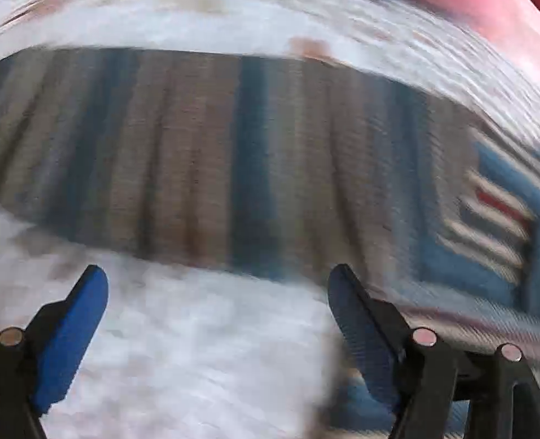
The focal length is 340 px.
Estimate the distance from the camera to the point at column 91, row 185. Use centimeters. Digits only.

19.2

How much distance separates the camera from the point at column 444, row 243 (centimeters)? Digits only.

21.6

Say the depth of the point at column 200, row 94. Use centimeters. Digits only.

21.9

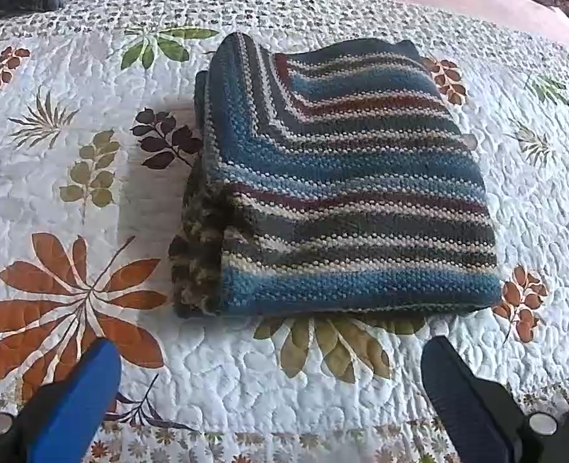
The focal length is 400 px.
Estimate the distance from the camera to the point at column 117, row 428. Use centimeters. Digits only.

23.6

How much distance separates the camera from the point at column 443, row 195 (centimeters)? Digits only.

28.2

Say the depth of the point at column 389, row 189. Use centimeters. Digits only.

28.0

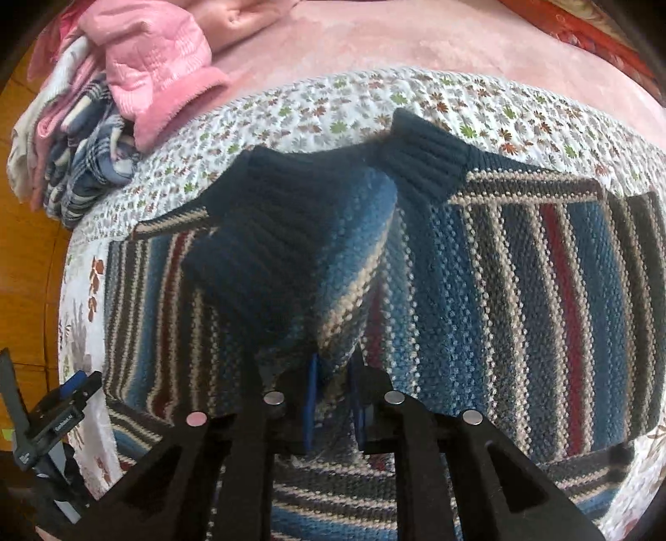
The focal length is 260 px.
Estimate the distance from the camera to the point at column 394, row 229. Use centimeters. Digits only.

12.7

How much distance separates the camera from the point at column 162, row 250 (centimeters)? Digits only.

18.1

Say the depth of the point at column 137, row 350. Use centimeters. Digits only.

17.4

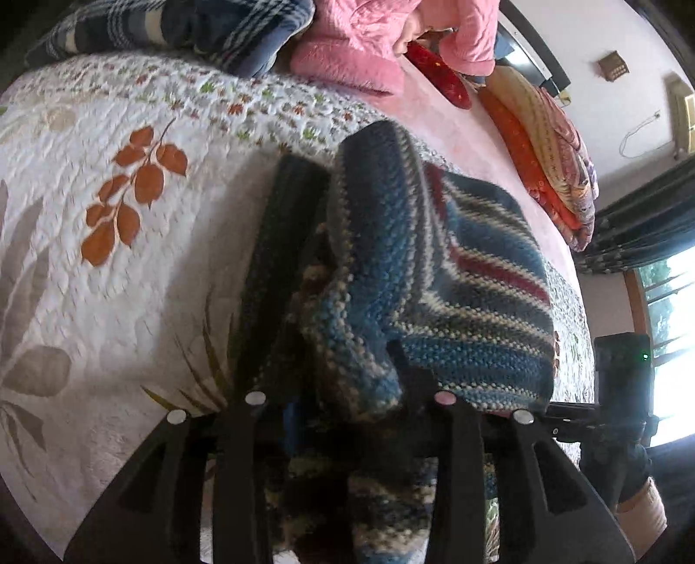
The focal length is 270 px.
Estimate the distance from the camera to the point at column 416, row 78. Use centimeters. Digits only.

44.7

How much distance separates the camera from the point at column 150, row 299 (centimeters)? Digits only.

10.8

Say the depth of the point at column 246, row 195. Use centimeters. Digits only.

15.6

